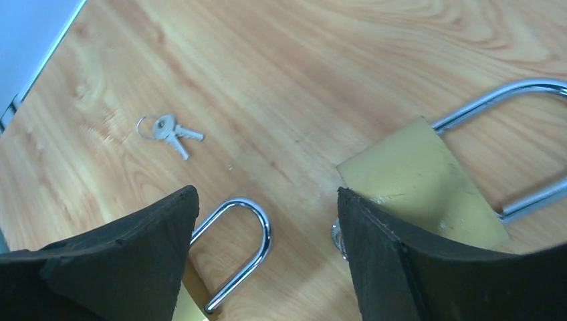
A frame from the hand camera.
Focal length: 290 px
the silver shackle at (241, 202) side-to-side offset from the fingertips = 20 millimetres left
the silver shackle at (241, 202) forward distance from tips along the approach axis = 15 millimetres
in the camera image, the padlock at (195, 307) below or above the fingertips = below
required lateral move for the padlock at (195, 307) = left
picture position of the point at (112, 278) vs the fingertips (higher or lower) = lower
